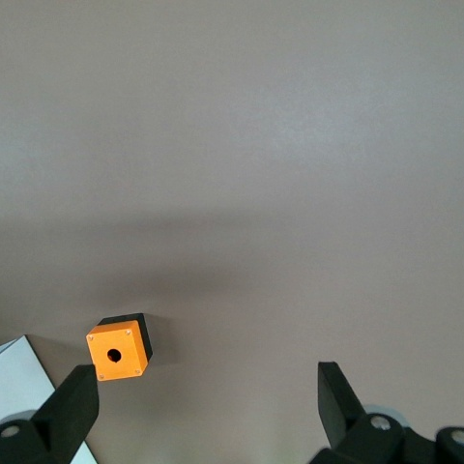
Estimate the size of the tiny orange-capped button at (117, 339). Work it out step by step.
Physical span ~ 9.7 cm
Opposite edges: (113, 317), (126, 377)
Span in the image = sqrt((126 - 113)**2 + (377 - 317)**2) = 61 px
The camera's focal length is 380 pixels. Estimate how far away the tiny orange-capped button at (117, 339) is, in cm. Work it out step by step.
Depth = focal length * physical span / span in the image = 380 * 9.7 / 61 = 60.4 cm
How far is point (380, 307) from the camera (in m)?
0.589
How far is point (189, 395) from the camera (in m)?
0.638
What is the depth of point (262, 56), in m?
0.529
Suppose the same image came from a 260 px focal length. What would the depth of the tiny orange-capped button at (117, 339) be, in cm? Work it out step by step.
Depth = focal length * physical span / span in the image = 260 * 9.7 / 61 = 41.3 cm
